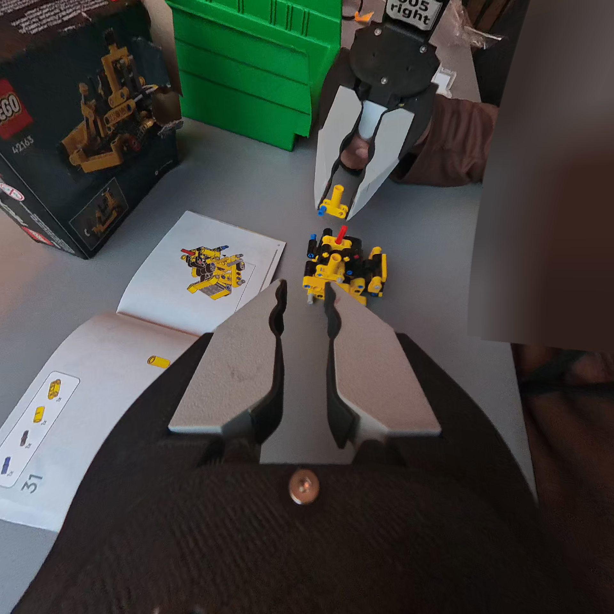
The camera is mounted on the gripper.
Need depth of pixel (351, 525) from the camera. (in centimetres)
approximately 4.5 cm
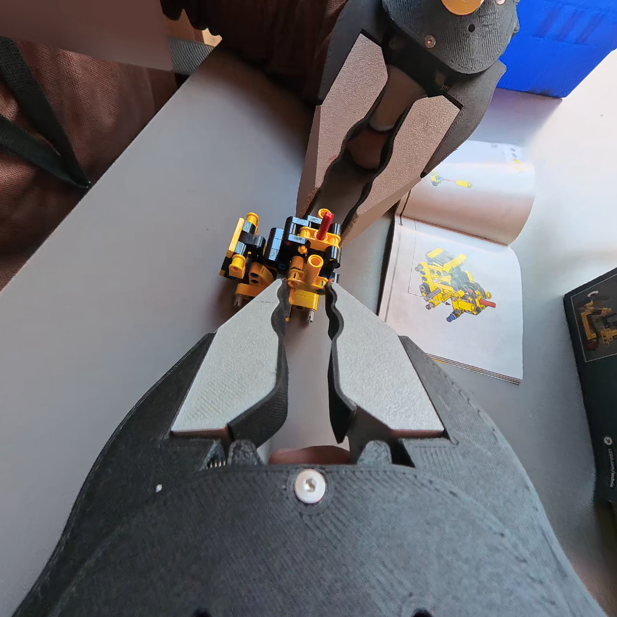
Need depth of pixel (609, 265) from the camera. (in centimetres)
approximately 22.4 cm
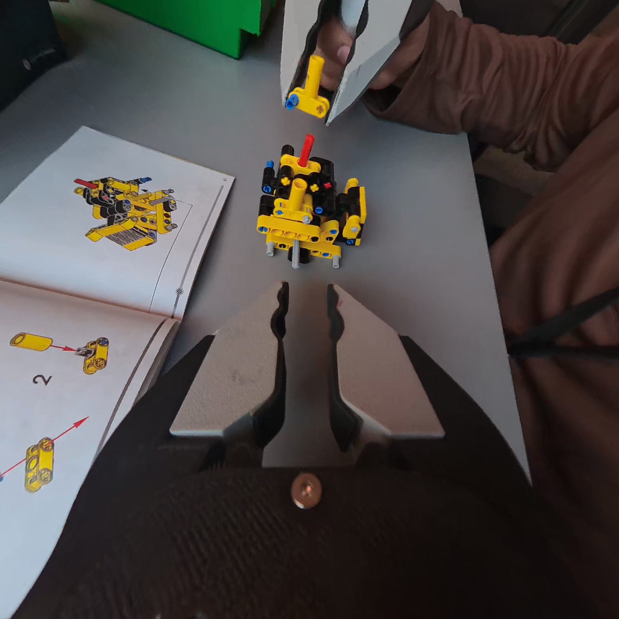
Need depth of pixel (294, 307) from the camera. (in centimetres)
approximately 17.3 cm
